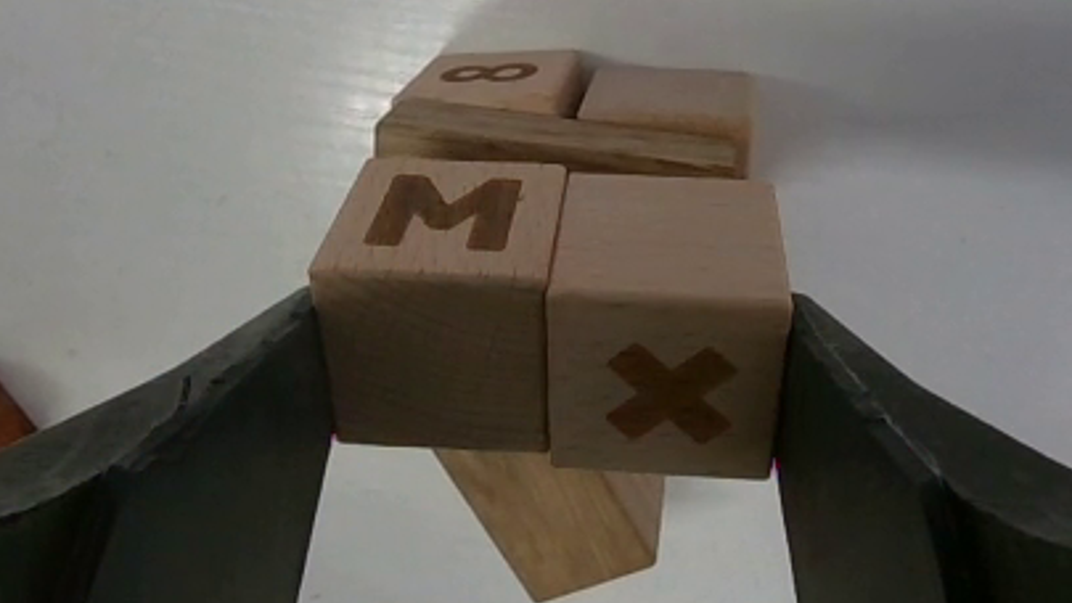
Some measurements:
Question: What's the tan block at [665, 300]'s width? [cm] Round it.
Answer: 3 centimetres.

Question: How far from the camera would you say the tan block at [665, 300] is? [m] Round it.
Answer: 0.13 metres.

